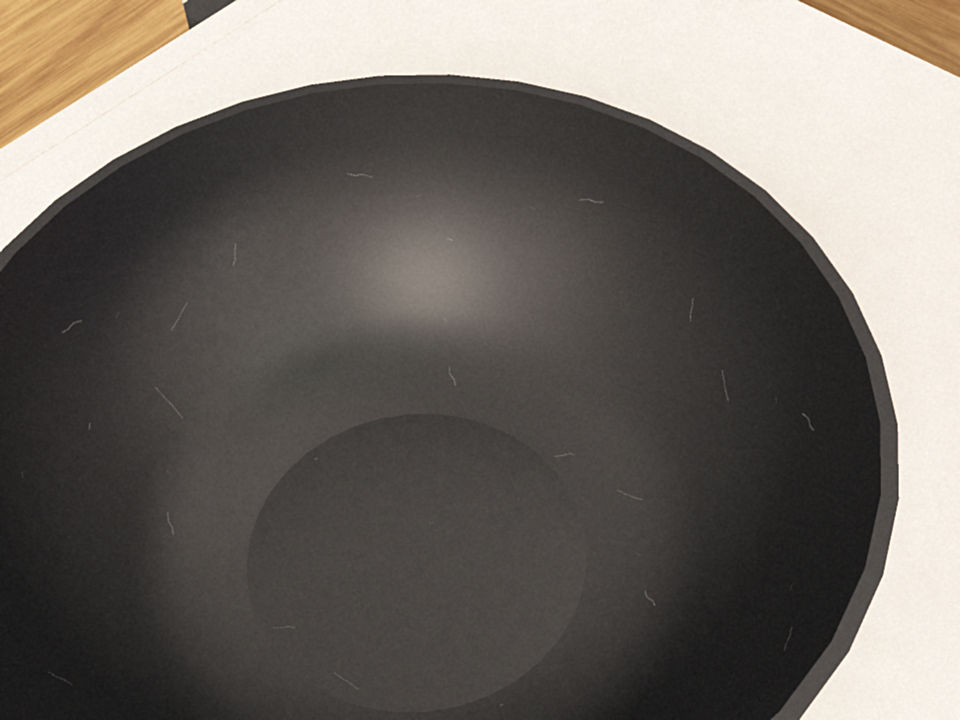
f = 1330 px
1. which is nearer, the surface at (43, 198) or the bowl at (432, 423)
the bowl at (432, 423)
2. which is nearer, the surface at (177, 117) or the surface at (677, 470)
the surface at (677, 470)
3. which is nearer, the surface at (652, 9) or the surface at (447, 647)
the surface at (447, 647)
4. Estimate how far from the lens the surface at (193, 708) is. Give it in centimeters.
25.2 centimetres
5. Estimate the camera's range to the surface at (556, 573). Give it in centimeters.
27.8 centimetres
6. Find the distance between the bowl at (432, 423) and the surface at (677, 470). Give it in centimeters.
5.7 centimetres
